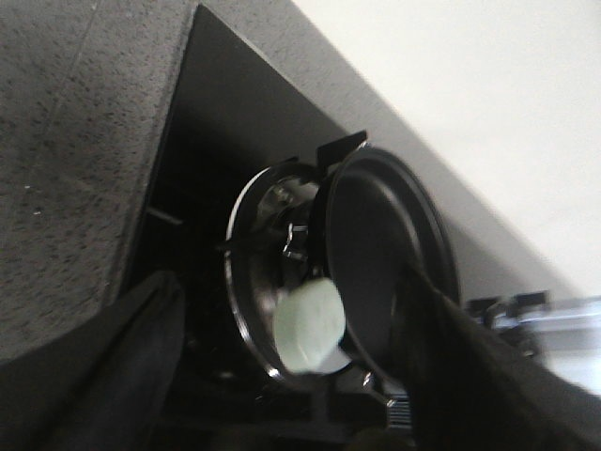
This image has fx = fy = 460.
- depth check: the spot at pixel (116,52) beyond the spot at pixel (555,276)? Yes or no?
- no
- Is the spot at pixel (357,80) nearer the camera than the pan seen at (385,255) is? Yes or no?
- no
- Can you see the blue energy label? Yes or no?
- no
